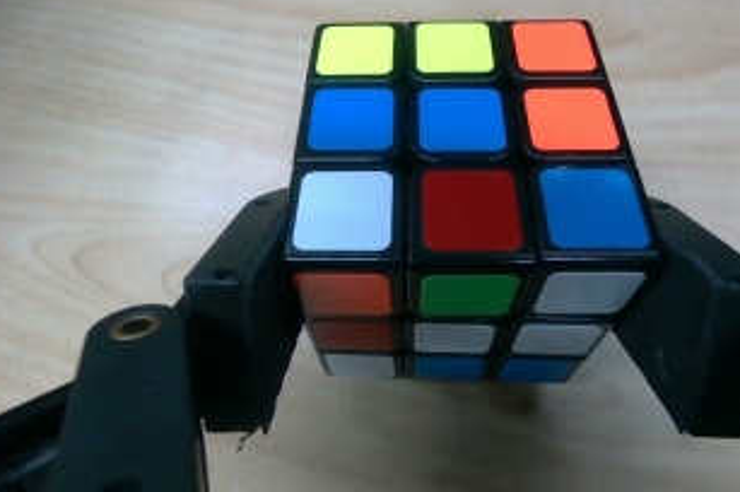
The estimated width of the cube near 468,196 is 2 inches.
